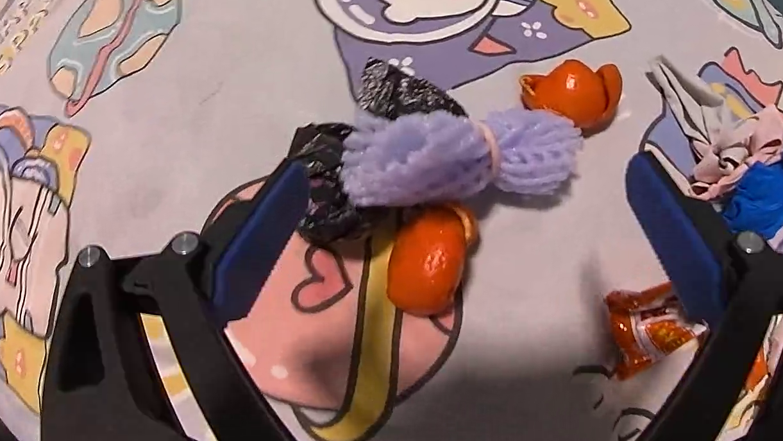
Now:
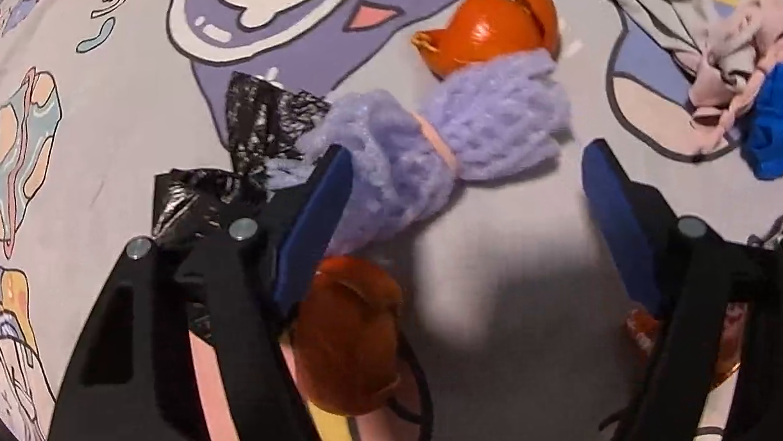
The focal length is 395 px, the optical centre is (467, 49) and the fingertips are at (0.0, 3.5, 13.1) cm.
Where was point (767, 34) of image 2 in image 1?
[758, 141]
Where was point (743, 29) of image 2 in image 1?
[741, 133]
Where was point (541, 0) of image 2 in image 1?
[614, 77]
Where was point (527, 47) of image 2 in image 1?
[593, 109]
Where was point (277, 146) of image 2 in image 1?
[396, 113]
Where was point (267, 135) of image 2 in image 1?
[390, 103]
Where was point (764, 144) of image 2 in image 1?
[734, 215]
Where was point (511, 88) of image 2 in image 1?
[564, 134]
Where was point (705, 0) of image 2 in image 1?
[725, 109]
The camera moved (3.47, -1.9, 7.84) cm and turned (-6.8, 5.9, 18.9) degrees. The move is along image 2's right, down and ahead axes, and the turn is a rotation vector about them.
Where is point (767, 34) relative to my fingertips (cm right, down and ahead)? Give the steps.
Same point in image 1: (758, 141)
Lens distortion: too large to triangulate
Estimated depth ≈ 14.1 cm
Right of the camera ≈ 13.7 cm
Down from the camera ≈ -0.7 cm
From the fingertips = (right, down, depth) − fingertips = (13.7, -0.7, 14.1) − (0.0, 3.5, 13.1) = (13.7, -4.2, 1.0) cm
If I closed now, would that point be between the fingertips? no
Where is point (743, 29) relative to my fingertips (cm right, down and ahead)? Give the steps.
Same point in image 1: (741, 133)
Lens distortion: too large to triangulate
Estimated depth ≈ 14.8 cm
Right of the camera ≈ 12.6 cm
Down from the camera ≈ -0.9 cm
From the fingertips = (right, down, depth) − fingertips = (12.6, -0.9, 14.8) − (0.0, 3.5, 13.1) = (12.6, -4.4, 1.7) cm
If I closed now, would that point be between the fingertips? no
